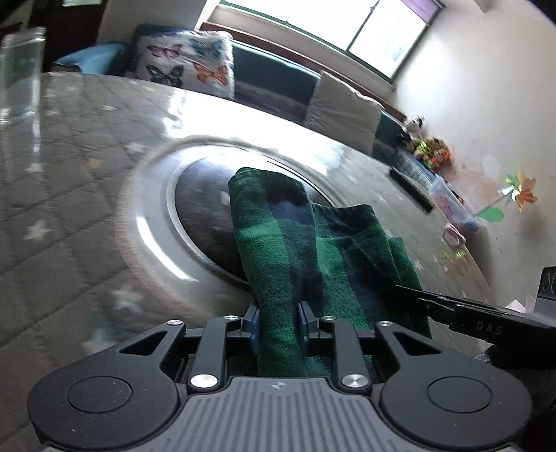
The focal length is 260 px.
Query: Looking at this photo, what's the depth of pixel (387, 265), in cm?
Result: Approx. 21.4 cm.
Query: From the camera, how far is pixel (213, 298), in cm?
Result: Approx. 18.1 cm.
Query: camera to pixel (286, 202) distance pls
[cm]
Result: Approx. 18.7 cm.
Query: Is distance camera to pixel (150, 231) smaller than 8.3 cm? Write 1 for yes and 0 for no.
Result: 0
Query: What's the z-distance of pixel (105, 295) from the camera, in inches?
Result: Approx. 5.5 in.
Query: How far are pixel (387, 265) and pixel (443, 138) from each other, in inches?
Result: Approx. 88.4 in.
